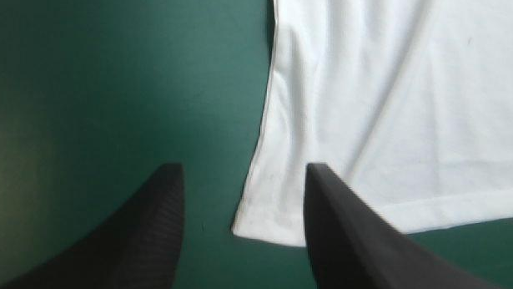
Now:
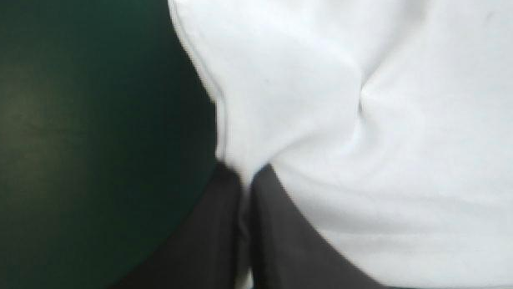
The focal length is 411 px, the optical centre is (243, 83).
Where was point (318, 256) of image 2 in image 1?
on the gripper
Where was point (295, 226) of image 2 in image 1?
on the gripper
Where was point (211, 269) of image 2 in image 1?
on the gripper
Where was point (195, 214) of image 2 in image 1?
on the gripper
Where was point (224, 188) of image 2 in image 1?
on the gripper
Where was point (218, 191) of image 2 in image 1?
on the gripper
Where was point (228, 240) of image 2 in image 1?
on the gripper
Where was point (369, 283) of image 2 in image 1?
on the gripper
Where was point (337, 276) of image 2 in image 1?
on the gripper
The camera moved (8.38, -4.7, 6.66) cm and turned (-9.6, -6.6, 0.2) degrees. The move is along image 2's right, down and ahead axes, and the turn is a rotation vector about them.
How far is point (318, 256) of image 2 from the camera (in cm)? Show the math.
In image 1: it moves with the camera, so can't triangulate
Depth: about 7.2 cm
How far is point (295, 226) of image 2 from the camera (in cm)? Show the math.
In image 1: it moves with the camera, so can't triangulate
Depth: about 8.3 cm
